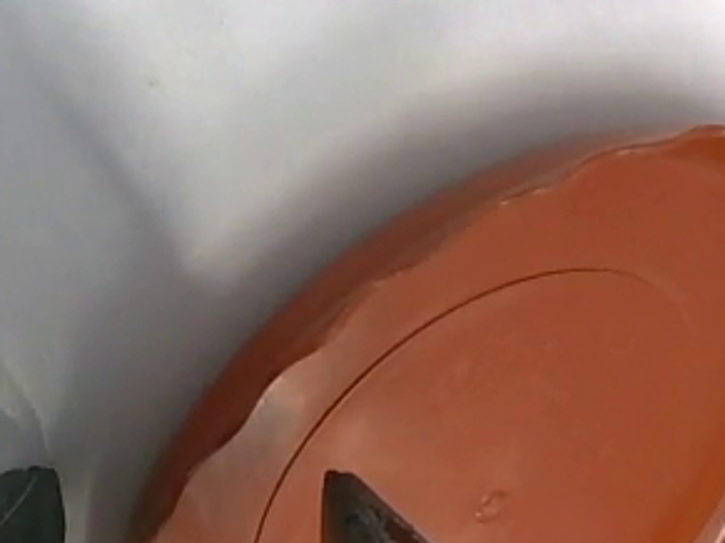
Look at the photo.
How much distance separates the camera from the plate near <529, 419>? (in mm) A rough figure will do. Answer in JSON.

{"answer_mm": 188}

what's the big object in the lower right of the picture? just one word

plate

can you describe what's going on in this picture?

a shiny reddish-orange dish with a wavy rim fills the lower right of the view, resting on a whitish surface with soft shadows. two dark tips, probably the gripper's fingers, poke in from the bottom edge.

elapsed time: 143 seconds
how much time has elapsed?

143 seconds

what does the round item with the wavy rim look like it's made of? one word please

plastic

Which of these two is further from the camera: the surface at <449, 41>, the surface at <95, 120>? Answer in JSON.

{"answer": "surface at <449, 41>"}

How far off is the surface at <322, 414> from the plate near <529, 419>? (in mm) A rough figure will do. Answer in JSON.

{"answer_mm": 47}

